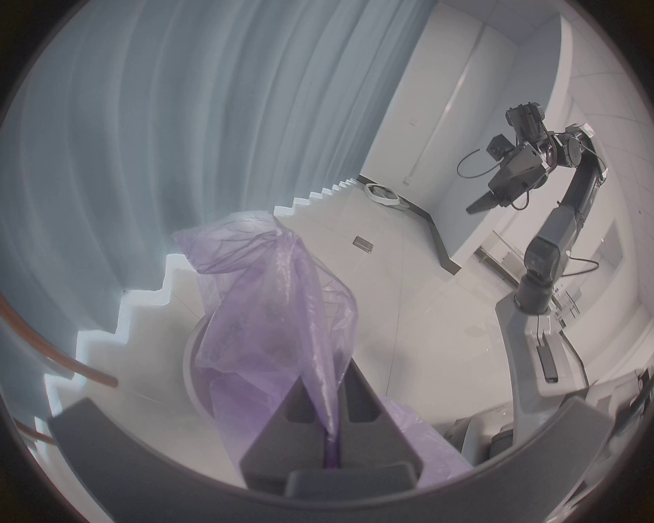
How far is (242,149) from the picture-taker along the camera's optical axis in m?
0.482

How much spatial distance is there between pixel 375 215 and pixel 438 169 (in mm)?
1119

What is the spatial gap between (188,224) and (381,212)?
4.937 ft

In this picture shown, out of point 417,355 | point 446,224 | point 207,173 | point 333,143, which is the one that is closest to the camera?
point 207,173

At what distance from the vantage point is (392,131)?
5.331 feet

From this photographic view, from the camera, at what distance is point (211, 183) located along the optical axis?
0.489 m

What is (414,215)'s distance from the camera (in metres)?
1.933

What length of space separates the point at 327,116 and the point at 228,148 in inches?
22.41

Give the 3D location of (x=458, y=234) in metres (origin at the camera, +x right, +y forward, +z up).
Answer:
(1.038, 1.186, 0.221)

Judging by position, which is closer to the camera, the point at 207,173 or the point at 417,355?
the point at 207,173

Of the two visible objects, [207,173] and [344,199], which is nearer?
[207,173]

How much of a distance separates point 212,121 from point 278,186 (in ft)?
1.535

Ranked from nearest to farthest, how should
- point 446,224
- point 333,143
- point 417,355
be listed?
point 417,355 < point 333,143 < point 446,224

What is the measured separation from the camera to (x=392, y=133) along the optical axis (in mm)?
1635

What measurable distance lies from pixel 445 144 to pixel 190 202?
91.51 inches

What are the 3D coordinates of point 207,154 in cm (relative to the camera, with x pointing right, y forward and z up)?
(-35.0, 40.6, 31.5)

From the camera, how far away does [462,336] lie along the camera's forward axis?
0.752 meters

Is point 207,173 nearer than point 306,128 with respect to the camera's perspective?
Yes

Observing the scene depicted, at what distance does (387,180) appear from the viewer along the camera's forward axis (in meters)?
1.971

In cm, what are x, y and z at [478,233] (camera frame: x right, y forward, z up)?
(105.6, 98.5, 19.8)

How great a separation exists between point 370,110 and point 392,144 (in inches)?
29.16

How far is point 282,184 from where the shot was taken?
82.6 cm

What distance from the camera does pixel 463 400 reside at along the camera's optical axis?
49.1cm
